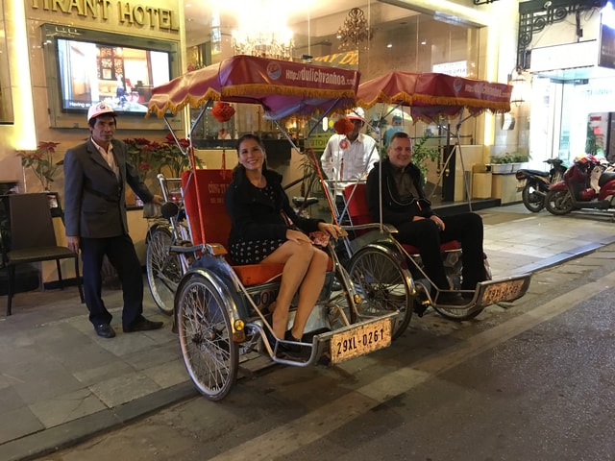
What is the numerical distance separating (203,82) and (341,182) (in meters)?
2.93

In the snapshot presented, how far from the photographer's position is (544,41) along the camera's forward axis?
12953mm

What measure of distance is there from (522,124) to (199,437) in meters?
13.1

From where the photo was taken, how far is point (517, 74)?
13242 mm

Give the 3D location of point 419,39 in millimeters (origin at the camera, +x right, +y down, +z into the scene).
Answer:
(2636, -4492, 12352)

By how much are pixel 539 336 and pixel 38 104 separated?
5.81 metres

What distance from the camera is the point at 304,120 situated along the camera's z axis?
15.8 feet

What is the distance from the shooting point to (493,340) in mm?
4543

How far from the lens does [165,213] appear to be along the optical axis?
420 cm

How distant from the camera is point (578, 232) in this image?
9.47m

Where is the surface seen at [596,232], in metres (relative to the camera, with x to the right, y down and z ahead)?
(5.20, 0.04, 9.45)

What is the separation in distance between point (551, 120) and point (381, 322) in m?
14.5

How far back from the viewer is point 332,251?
386cm

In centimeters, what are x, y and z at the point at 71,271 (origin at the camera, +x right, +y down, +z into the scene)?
(-278, 48, 618)

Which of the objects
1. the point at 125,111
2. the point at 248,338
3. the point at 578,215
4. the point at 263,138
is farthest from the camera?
the point at 578,215

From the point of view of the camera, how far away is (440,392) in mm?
3596

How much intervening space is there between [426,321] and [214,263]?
2416 millimetres

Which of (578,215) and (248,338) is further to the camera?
(578,215)

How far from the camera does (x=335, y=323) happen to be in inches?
151

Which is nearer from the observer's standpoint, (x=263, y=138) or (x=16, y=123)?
(x=16, y=123)

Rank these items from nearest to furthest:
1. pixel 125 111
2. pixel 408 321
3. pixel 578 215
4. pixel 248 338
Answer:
pixel 248 338, pixel 408 321, pixel 125 111, pixel 578 215

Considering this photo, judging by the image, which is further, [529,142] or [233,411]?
[529,142]

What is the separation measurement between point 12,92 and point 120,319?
9.70 feet
